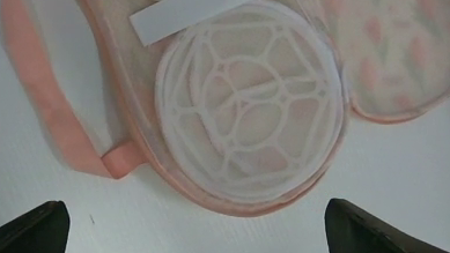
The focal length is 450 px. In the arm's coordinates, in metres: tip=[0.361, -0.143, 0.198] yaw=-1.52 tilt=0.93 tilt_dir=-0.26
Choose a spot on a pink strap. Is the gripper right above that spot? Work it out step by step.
Pink strap: pixel (26, 46)
Going straight down, the gripper lands at: (103, 181)
Error right in the picture ≈ -0.051 m
Error up in the picture ≈ 0.090 m
Picture right, in the arm's axes = (cos(yaw), sin(yaw)) = (cos(-1.52), sin(-1.52)) = (0.051, -0.999)
Picture up, in the arm's axes = (-sin(yaw), cos(yaw)) = (0.999, 0.051)
Move = error right × picture right + error up × picture up = -0.051 × (0.051, -0.999) + 0.090 × (0.999, 0.051) = (0.087, 0.056) m
Target = tip + move = (0.361, -0.143) + (0.087, 0.056) = (0.448, -0.087) m
Length of the move = √(0.087² + 0.056²) = 0.103 m
Lined up (within 0.02 m)? 0.103 ≥ 0.02, so no
